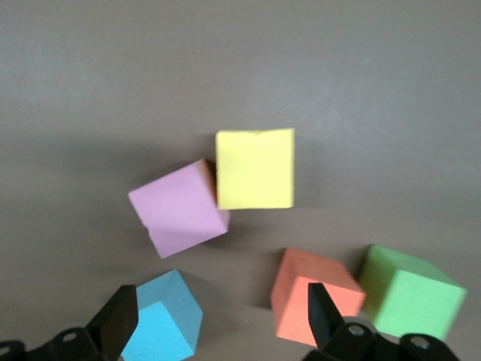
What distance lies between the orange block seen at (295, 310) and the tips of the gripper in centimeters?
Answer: Roughly 10.8 cm
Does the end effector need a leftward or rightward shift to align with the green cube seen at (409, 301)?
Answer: Right
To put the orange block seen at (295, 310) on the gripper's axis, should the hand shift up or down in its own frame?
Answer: Down
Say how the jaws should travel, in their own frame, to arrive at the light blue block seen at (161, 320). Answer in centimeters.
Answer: Left 5.6 cm, down 6.5 cm and forward 7.2 cm
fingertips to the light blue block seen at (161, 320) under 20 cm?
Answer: Yes
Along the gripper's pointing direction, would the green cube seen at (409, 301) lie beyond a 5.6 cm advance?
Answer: Yes
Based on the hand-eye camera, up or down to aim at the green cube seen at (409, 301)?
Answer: Down
